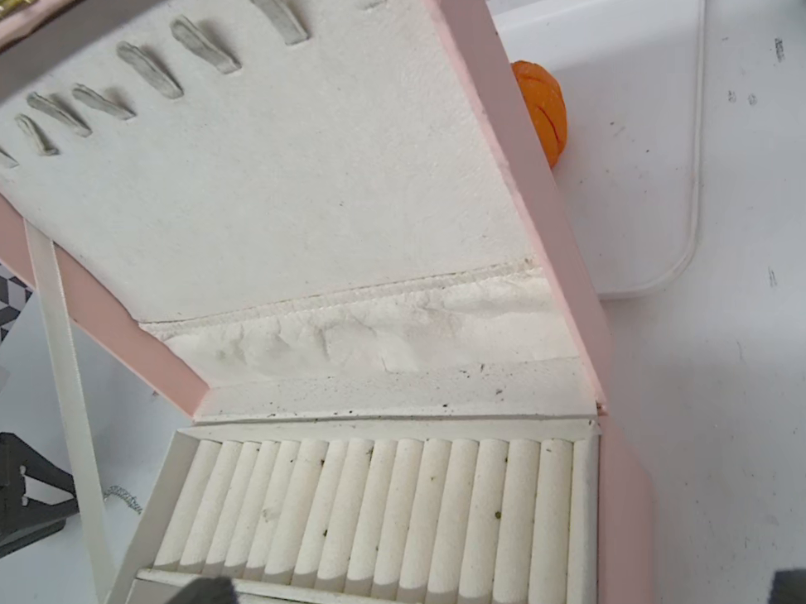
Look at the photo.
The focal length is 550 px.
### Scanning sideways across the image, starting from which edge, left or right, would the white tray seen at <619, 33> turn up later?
left

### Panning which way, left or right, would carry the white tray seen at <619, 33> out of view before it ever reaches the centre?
left

